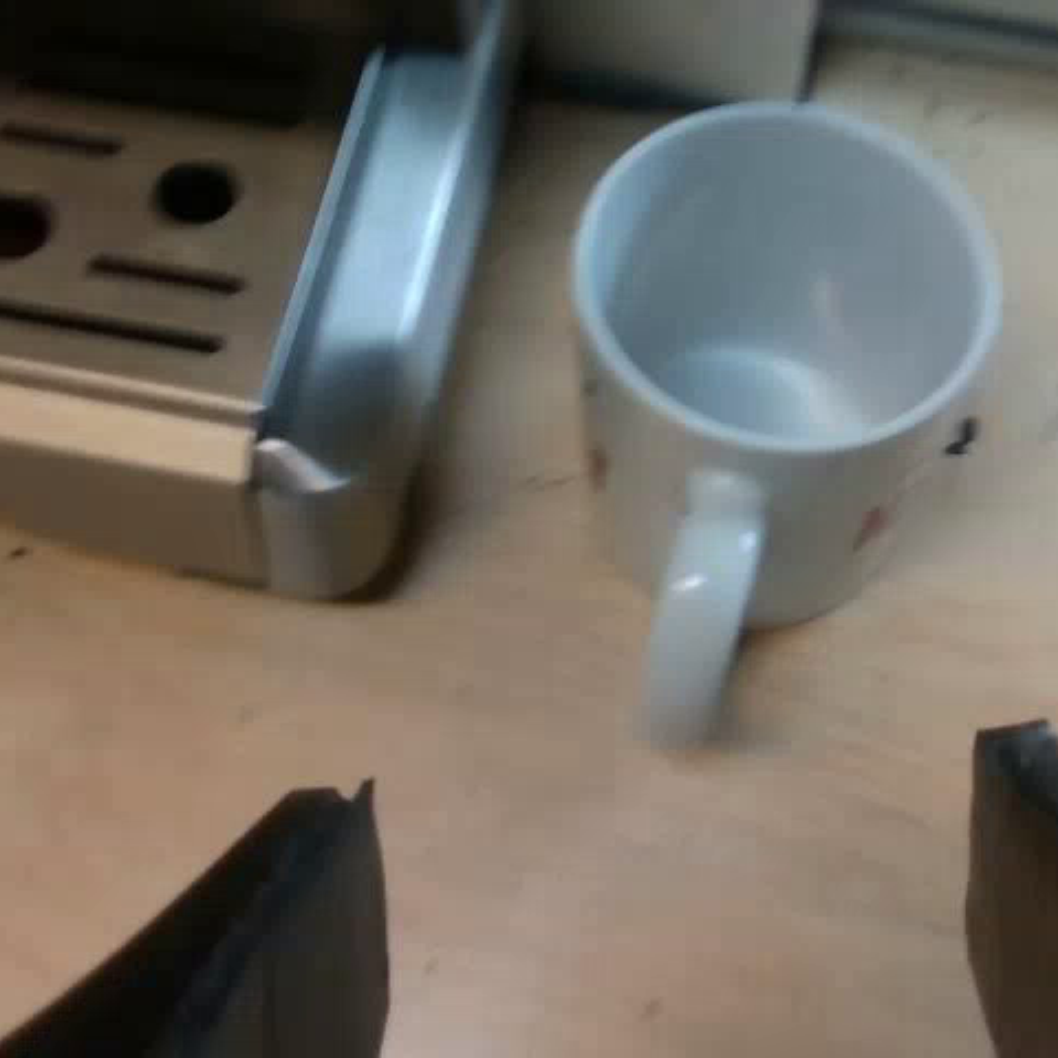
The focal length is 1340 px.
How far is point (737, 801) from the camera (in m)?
0.31
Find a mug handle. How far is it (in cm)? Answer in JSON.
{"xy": [710, 574], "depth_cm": 24.4}
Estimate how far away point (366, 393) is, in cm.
29.0
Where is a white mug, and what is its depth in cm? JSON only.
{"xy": [787, 281], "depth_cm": 31.4}
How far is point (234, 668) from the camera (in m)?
0.32
